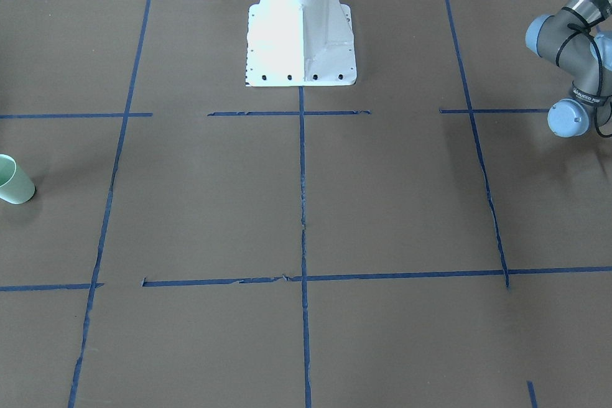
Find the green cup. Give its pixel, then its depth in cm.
(0, 175), 85.3 cm
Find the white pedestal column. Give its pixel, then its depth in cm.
(292, 43), 99.5 cm
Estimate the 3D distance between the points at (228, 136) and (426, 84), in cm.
49.7
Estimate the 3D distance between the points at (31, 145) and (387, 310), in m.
0.834
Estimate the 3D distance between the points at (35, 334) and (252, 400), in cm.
41.3
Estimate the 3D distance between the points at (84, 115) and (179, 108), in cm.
20.9
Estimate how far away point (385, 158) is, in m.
0.956
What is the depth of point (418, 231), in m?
0.888
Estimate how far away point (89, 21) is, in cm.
108.3
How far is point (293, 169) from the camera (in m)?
0.932
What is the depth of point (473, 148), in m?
0.977
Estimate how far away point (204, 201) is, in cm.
89.1
